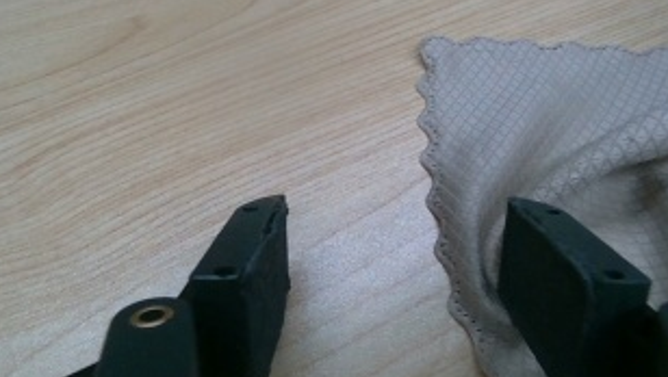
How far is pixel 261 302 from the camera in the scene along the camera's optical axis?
0.077m

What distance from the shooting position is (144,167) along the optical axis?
0.422ft

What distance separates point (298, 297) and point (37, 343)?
0.057m

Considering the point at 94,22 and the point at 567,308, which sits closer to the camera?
the point at 567,308

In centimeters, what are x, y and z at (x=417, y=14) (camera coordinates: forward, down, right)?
(16.2, -5.9, 2.9)

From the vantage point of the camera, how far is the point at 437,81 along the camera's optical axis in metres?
0.144

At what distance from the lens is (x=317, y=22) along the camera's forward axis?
0.160 metres

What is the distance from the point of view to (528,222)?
8.0 centimetres

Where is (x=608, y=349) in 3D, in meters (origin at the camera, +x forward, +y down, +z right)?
(0.064, 0.023, 0.039)

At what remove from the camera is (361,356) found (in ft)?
0.327

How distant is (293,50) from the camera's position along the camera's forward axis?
0.501 feet

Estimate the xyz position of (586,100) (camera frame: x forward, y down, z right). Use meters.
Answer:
(0.138, -0.026, 0.075)

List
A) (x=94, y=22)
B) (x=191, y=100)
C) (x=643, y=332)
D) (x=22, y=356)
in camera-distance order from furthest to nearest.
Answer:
(x=94, y=22) → (x=191, y=100) → (x=22, y=356) → (x=643, y=332)

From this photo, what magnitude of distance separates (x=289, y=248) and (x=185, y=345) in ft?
0.181

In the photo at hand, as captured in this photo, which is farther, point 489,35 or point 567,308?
point 489,35

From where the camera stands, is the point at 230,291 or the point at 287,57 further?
the point at 287,57

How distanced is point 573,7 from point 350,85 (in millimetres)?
86

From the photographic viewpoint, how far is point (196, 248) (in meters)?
0.115

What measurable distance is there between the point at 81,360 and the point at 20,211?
4.6cm

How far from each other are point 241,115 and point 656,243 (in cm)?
10.9

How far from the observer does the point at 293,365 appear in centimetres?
9.9

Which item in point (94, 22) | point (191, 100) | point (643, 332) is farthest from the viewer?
point (94, 22)

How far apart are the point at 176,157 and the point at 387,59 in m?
0.070
